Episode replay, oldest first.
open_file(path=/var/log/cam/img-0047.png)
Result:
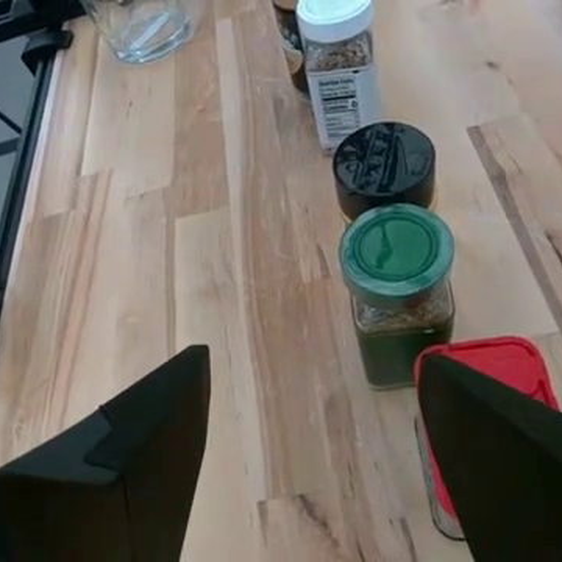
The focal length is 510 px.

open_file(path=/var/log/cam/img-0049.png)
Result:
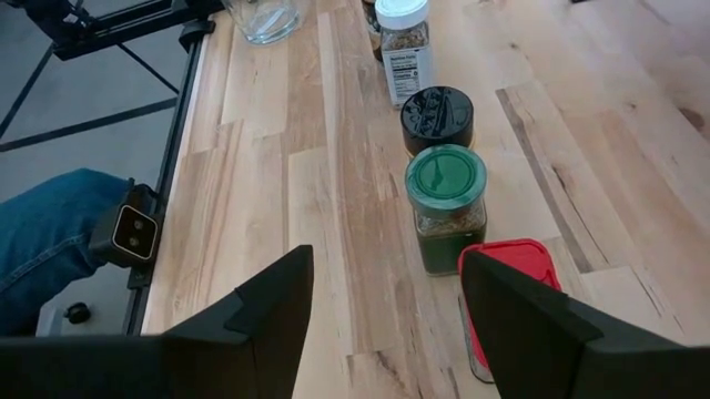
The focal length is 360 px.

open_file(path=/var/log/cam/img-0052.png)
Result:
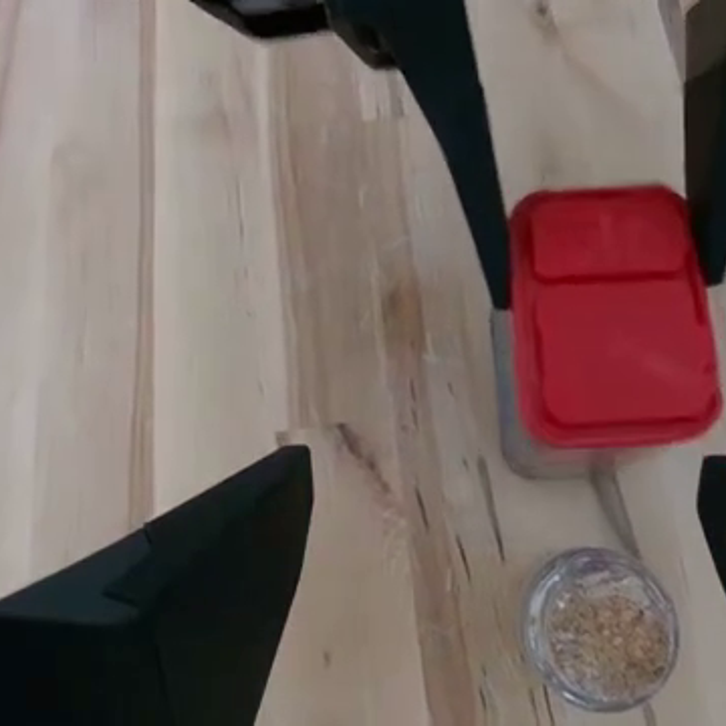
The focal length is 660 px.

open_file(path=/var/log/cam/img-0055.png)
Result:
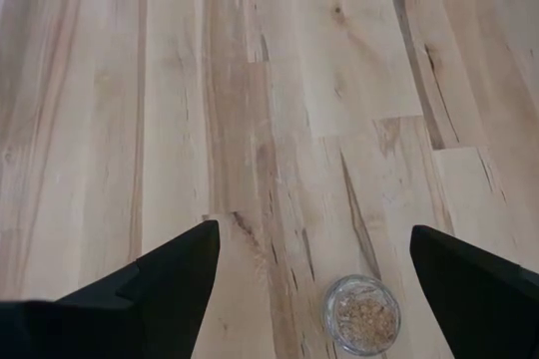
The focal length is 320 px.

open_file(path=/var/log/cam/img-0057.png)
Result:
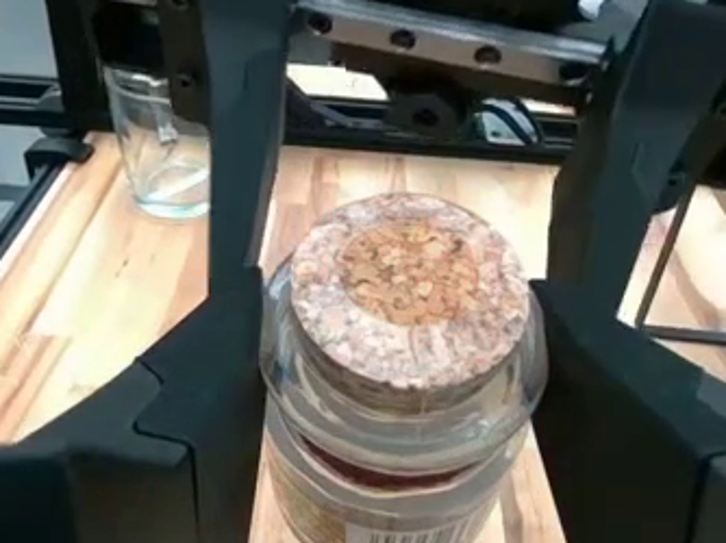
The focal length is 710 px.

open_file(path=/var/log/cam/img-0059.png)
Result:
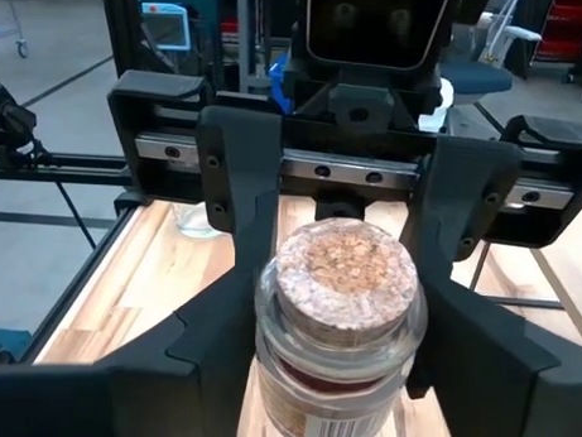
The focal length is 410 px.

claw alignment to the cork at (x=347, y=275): Right by 0.000m, up by 0.013m
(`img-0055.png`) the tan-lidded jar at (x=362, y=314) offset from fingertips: Right by 0.027m, down by 0.062m, forward by 0.031m
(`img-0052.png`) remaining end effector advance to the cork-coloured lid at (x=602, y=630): 0.030m
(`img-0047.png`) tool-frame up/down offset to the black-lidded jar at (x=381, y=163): Up by 0.028m
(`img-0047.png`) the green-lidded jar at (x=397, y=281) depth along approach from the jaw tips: 0.086m
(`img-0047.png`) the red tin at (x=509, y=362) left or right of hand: Right
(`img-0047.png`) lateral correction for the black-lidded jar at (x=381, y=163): Right by 0.037m
